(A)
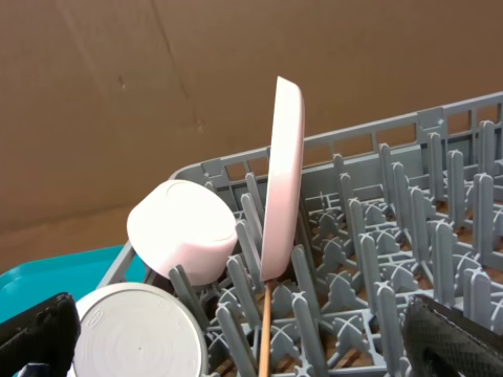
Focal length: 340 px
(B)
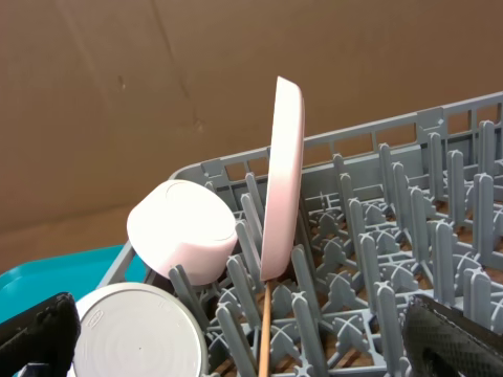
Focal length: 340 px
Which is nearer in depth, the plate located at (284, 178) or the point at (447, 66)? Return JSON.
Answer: {"value": "plate located at (284, 178)"}
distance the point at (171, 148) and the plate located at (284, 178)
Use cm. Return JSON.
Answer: {"value_cm": 44.3}
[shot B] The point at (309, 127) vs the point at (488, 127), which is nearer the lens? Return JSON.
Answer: {"value": "point at (488, 127)"}
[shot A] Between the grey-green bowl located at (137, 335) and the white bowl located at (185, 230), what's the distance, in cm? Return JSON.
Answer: {"value_cm": 12.6}
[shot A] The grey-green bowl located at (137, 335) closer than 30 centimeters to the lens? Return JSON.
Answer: {"value": true}
